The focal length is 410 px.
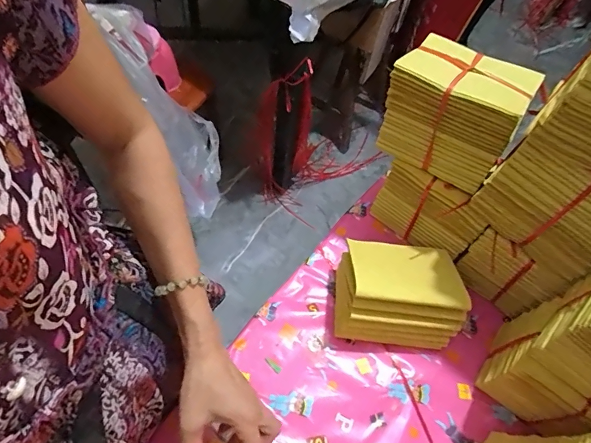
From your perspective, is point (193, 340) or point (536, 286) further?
point (536, 286)

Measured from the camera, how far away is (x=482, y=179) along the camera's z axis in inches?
21.38

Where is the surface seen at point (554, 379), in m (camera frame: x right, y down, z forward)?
(0.299, 0.182, 0.461)

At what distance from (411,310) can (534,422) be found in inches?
8.54

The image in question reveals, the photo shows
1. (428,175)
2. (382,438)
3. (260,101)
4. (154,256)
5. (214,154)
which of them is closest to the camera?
(154,256)

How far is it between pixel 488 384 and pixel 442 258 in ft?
0.595

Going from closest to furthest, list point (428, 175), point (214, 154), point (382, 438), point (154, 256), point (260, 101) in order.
point (154, 256) < point (382, 438) < point (428, 175) < point (214, 154) < point (260, 101)

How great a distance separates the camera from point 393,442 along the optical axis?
531 mm

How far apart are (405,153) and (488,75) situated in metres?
0.145

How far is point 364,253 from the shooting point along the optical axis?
23.23 inches

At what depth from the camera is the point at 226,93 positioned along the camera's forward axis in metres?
1.923

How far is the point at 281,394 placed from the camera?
0.554m

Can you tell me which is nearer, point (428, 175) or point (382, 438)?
point (382, 438)

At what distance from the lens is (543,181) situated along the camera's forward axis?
1.529 ft

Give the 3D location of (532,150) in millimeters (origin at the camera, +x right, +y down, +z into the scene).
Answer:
(268, -80, 455)

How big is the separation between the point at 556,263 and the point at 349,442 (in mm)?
353

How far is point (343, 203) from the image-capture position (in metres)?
1.696

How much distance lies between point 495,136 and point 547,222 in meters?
0.122

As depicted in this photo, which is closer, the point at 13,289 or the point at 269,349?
the point at 13,289

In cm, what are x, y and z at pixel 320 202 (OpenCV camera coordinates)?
(10.4, -7.7, 167.0)

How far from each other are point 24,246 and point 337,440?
1.527 feet

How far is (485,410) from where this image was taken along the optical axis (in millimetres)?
561

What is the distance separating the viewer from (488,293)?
622 millimetres
